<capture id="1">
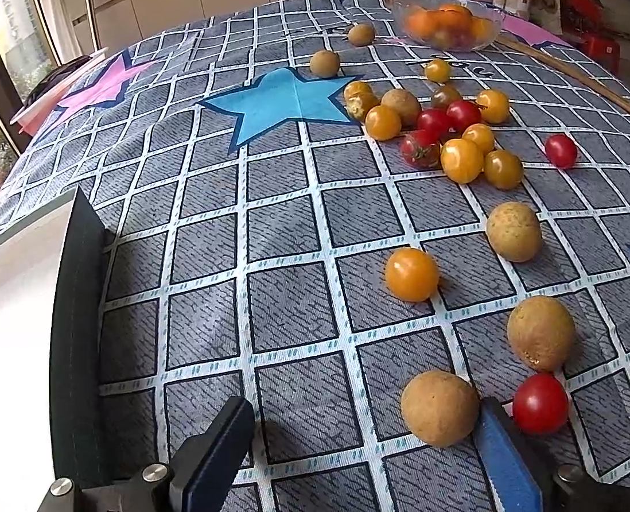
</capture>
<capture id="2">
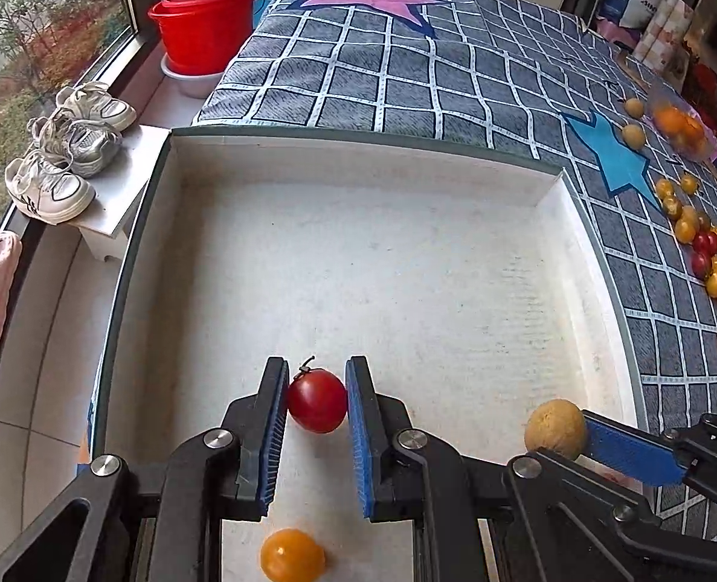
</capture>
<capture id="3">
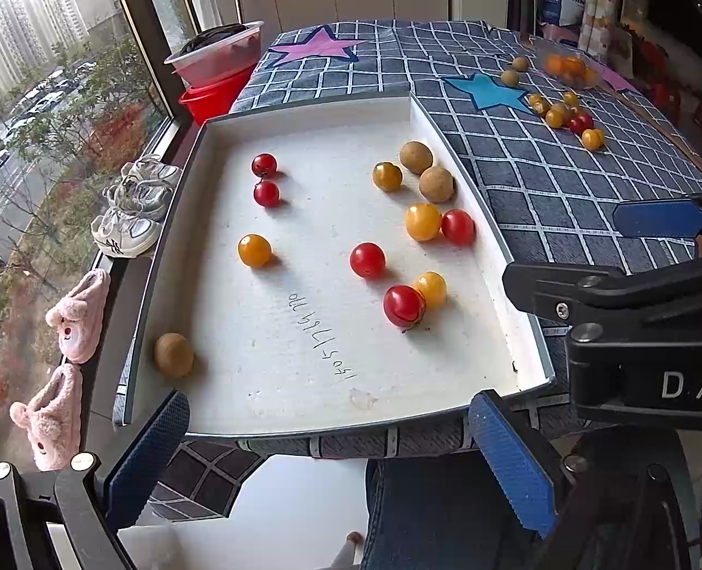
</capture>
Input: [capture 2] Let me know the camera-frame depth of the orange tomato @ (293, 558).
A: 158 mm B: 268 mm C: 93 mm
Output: C
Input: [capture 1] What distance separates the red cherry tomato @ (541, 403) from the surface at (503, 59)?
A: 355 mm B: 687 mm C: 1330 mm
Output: A
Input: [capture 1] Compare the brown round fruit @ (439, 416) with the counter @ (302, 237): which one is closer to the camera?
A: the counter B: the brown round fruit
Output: B
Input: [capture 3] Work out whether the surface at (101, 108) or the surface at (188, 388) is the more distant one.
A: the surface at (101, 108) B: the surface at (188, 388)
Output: A
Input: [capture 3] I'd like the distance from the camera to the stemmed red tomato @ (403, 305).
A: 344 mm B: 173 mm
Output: B
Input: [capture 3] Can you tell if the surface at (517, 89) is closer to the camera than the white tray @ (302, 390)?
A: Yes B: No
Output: B
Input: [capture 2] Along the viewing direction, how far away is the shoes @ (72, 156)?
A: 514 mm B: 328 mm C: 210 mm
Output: A
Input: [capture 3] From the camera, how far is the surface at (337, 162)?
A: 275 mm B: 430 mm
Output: A
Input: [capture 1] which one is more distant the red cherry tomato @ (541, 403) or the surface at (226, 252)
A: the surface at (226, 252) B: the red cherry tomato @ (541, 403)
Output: A
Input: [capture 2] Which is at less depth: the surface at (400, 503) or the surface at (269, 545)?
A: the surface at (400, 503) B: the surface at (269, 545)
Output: A
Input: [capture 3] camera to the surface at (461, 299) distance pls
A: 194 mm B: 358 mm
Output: A
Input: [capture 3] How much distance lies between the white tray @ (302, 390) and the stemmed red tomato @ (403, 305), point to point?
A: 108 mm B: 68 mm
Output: B
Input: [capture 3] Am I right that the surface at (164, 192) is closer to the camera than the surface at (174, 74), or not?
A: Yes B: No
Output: A
